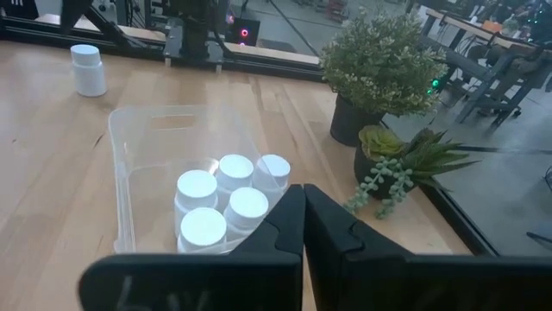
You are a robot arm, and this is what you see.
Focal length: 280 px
is the spot at pixel 246,161 further away than 38 cm from cam
Answer: no
Estimate how far from the lens the spot at pixel 90,111 is.
Answer: 41.7 cm
How far is it from the spot at pixel 475,53 over to the spot at pixel 228,133?
Answer: 382.6 cm
Estimate depth: the spot at pixel 234,17.
Answer: 252.1 cm
I need the actual distance from the spot at pixel 90,111 to the spot at pixel 234,17, not the on-screen one.
Answer: 241.6 cm
Give me the range from the camera to the spot at pixel 187,120.
Answer: 36.9 cm
Tell me how far into the scene the spot at pixel 492,198 sits, measured from the camera.
Answer: 214.9 cm
